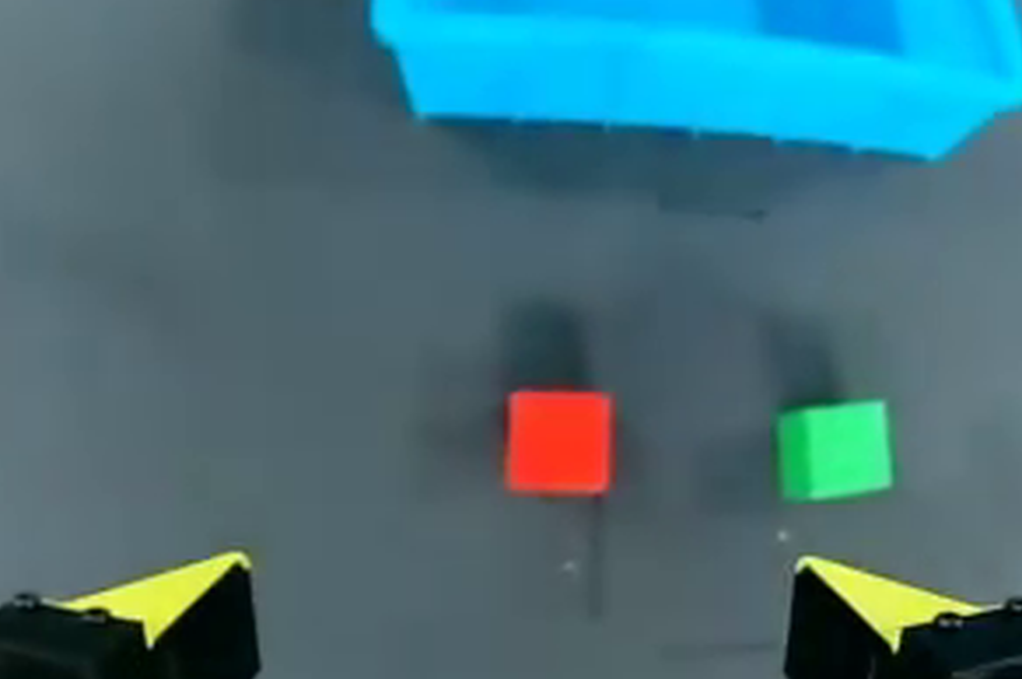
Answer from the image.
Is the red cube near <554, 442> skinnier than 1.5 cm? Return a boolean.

false

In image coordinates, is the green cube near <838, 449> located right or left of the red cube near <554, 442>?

right

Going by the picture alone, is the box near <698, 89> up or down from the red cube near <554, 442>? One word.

up

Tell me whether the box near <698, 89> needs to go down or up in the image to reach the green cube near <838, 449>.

down

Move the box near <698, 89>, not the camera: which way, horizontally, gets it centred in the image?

left

